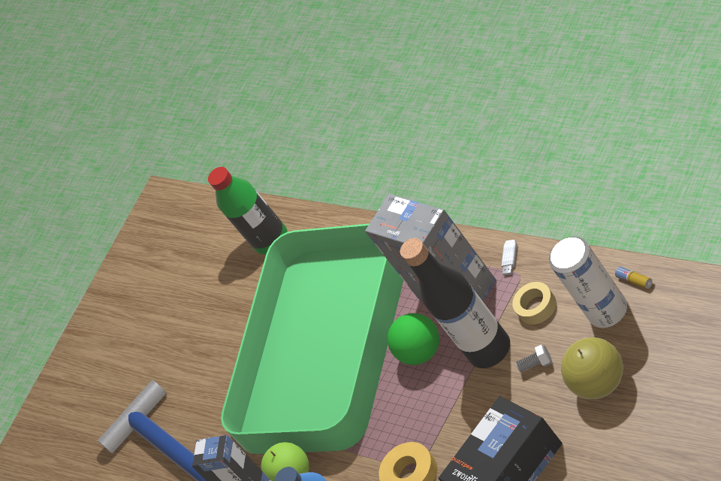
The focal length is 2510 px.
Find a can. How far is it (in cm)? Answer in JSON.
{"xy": [588, 282], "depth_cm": 306.1}
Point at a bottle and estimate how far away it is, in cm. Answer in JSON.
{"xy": [457, 307], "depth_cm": 309.1}
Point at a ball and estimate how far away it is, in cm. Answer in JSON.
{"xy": [413, 339], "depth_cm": 319.0}
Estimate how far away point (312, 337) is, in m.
3.35
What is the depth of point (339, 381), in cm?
328.1
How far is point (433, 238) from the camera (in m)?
3.14
